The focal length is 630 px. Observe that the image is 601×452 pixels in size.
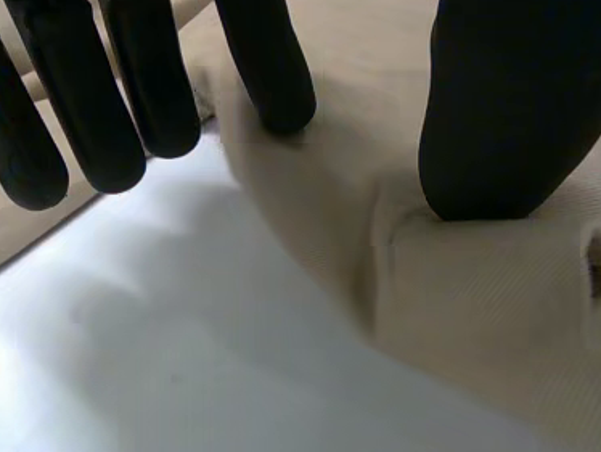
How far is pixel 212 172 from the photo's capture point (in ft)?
0.647

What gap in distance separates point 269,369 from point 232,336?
14 millimetres

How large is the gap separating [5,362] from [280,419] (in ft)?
0.297

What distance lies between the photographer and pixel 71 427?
0.139 m

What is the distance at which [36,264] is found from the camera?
0.201 m

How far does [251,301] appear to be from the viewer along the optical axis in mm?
149

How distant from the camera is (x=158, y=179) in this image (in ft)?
0.685

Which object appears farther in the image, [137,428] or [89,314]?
[89,314]

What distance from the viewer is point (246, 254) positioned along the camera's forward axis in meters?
0.162

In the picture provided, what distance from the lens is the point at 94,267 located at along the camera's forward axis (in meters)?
0.185

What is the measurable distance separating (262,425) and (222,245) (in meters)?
0.058

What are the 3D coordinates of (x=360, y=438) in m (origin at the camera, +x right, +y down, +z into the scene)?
(0.011, 0.038, 0.116)

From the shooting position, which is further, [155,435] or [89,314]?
[89,314]

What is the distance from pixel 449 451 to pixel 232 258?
0.074 m

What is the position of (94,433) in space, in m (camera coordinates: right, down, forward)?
(-0.046, 0.046, 0.135)

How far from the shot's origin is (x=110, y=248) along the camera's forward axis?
0.189m

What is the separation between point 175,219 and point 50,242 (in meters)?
0.053

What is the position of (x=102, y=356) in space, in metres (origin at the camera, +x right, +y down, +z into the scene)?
(-0.050, 0.033, 0.153)

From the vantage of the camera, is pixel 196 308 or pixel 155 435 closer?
pixel 155 435

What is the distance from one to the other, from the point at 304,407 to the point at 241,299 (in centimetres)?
3.6

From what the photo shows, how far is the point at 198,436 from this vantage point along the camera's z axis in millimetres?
125
